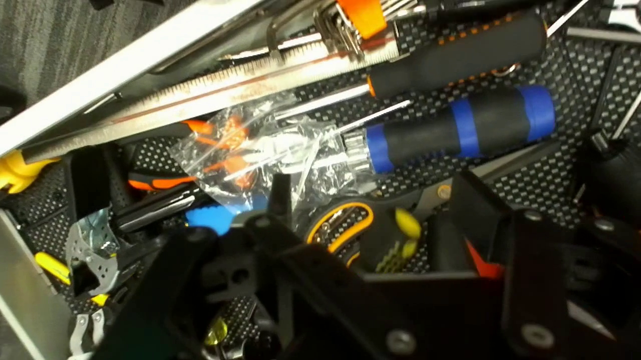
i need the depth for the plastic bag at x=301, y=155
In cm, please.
Roughly 30.9 centimetres.
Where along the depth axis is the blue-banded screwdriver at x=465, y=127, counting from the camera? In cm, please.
Roughly 25.2 centimetres.
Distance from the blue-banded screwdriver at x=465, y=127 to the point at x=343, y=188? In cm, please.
Roughly 10.4 centimetres.
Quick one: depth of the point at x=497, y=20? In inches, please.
Roughly 9.7 inches.
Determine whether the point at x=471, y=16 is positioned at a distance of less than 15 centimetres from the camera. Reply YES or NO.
NO.
